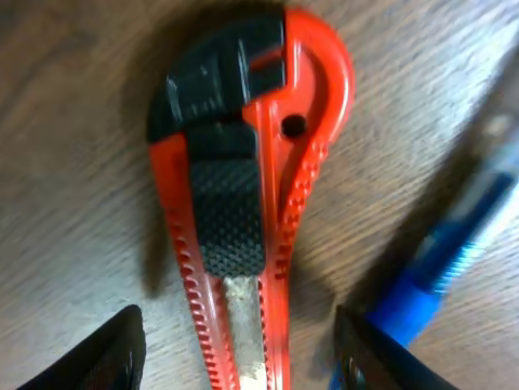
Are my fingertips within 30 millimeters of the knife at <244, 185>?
No.
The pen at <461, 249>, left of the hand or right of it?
Right.
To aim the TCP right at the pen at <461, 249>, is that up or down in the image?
Up.
